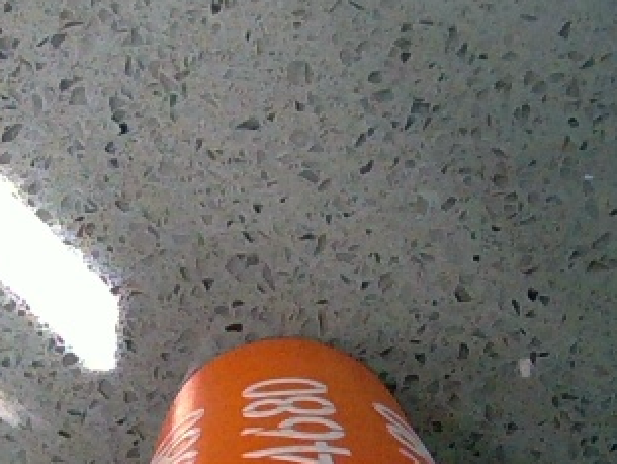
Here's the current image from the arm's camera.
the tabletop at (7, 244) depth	0.140 metres
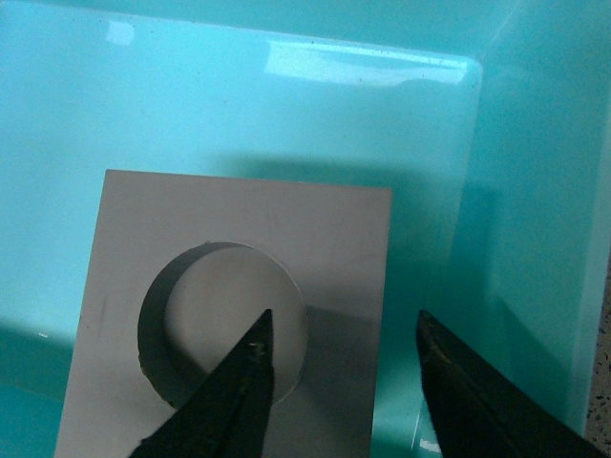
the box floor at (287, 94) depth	0.201 metres
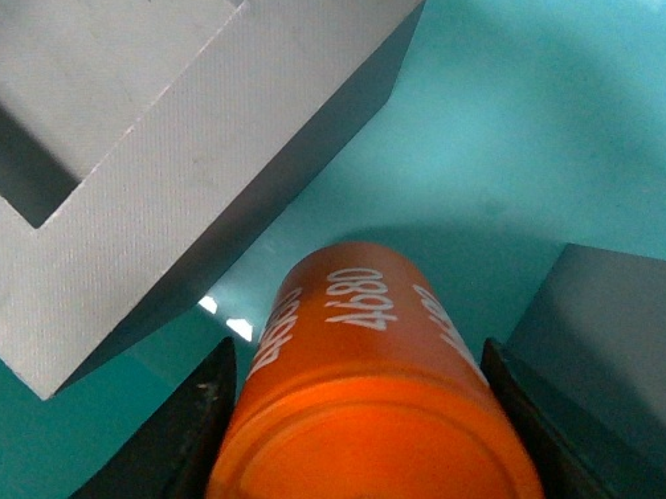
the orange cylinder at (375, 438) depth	0.068 metres
